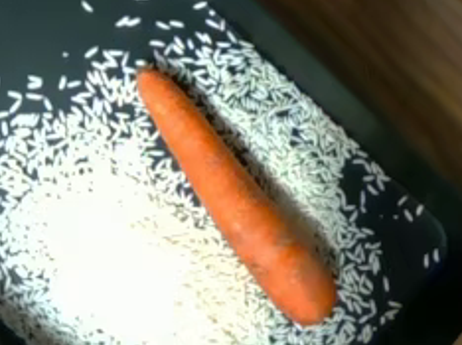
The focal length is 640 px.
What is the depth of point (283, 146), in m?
0.306
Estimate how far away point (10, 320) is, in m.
0.282
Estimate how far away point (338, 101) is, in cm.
30.1
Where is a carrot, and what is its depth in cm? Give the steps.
Pixel: (289, 271)
Opposite edges: (139, 71), (323, 317)
Apparent size = √((323 - 139)² + (317 - 71)²) = 307 px
True size ≈ 13.6 cm
Depth = focal length · true size / apparent size = 640 · 13.6 / 307 = 28.4 cm
